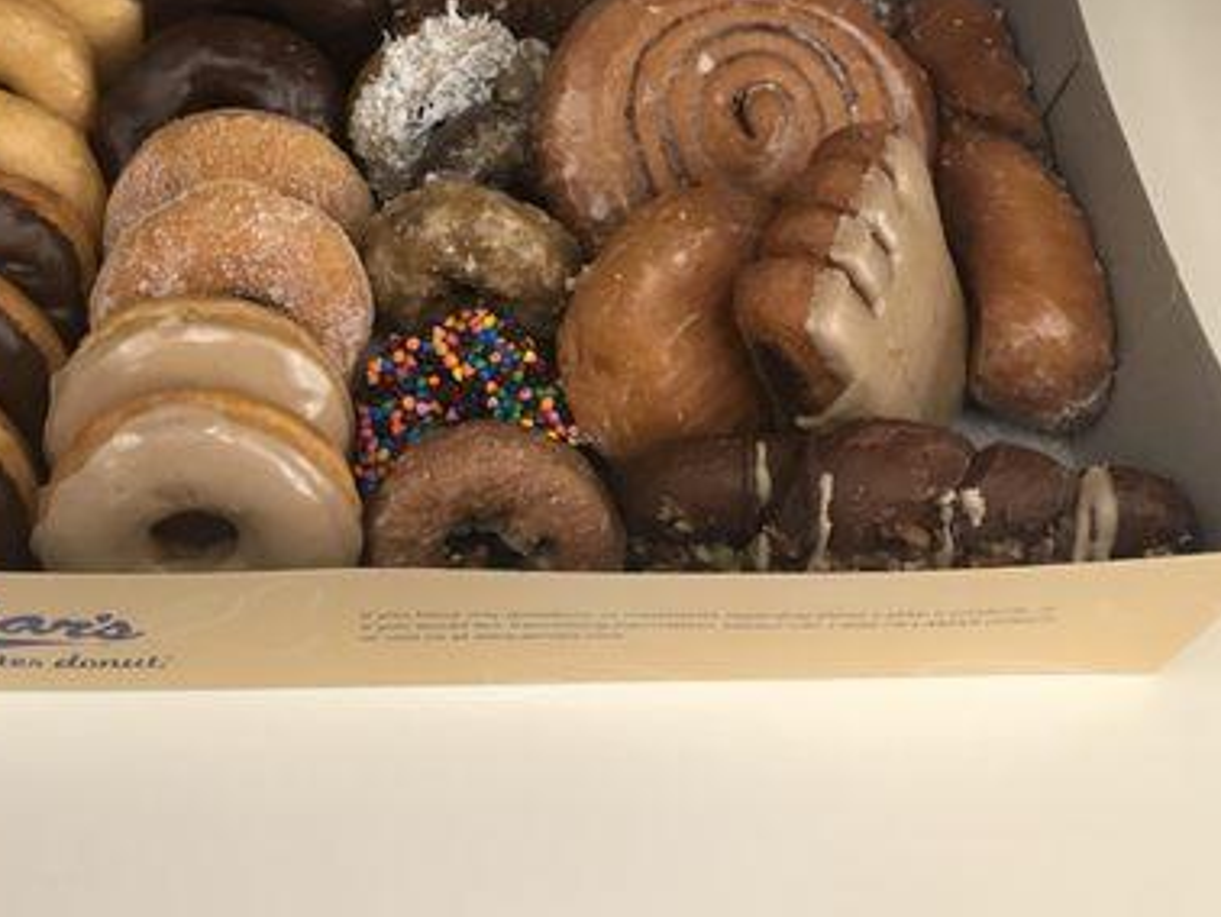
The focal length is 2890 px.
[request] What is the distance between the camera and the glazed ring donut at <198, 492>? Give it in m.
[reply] 0.856
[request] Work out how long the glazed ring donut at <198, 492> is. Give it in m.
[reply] 0.091
